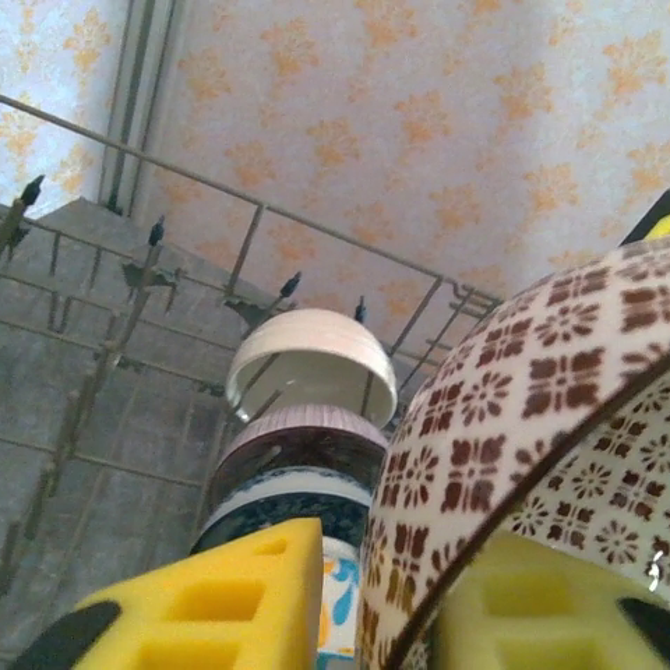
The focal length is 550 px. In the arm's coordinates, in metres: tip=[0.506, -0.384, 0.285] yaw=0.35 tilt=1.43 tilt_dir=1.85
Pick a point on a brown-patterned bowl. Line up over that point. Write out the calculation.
Brown-patterned bowl: at (550, 380)
Spot straight below the gripper: (375, 539)
Offset right in the image ≈ -0.002 m
Offset up in the image ≈ -0.012 m, ignoring height (the point only appears above the landing spot because of the viewpoint)
Image right, in the arm's axes = (cos(yaw), sin(yaw)) = (cos(0.35), sin(0.35)) = (0.939, 0.343)
Image up, in the arm's axes = (-sin(yaw), cos(yaw)) = (-0.343, 0.939)
Move = offset right × image right + offset up × image up = -0.002 × (0.939, 0.343) + (-0.012) × (-0.343, 0.939) = (0.002, -0.012) m
New position = tip + move = (0.506, -0.384) + (0.002, -0.012) = (0.508, -0.396) m
Length of the move = √(0.002² + (-0.012)²) = 0.012 m
Lined up before moving (within 0.02 m)? 0.012 < 0.02, so yes
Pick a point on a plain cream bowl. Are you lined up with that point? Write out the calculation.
Plain cream bowl: at (330, 345)
Spot straight below the gripper: (375, 539)
Offset right in the image ≈ 0.023 m, ignoring height (the point only appears left of the landing spot because of the viewpoint)
Offset up in the image ≈ 0.215 m
Image right, in the arm's axes = (cos(yaw), sin(yaw)) = (cos(0.35), sin(0.35)) = (0.939, 0.343)
Image up, in the arm's axes = (-sin(yaw), cos(yaw)) = (-0.343, 0.939)
Move = offset right × image right + offset up × image up = 0.023 × (0.939, 0.343) + 0.215 × (-0.343, 0.939) = (-0.052, 0.210) m
New position = tip + move = (0.506, -0.384) + (-0.052, 0.210) = (0.454, -0.174) m
Length of the move = √((-0.052)² + 0.210²) = 0.216 m
Lined up (within 0.02 m)? 0.216 ≥ 0.02, so no
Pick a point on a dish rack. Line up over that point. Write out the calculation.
Dish rack: at (78, 363)
Spot straight below the gripper: (375, 539)
Offset right in the image ≈ -0.134 m
Offset up in the image ≈ 0.271 m
Image right, in the arm's axes = (cos(yaw), sin(yaw)) = (cos(0.35), sin(0.35)) = (0.939, 0.343)
Image up, in the arm's axes = (-sin(yaw), cos(yaw)) = (-0.343, 0.939)
Move = offset right × image right + offset up × image up = -0.134 × (0.939, 0.343) + 0.271 × (-0.343, 0.939) = (-0.219, 0.209) m
New position = tip + move = (0.506, -0.384) + (-0.219, 0.209) = (0.287, -0.175) m
Length of the move = √((-0.219)² + 0.209²) = 0.303 m
Lined up before moving (within 0.02 m)? 0.303 ≥ 0.02, so no
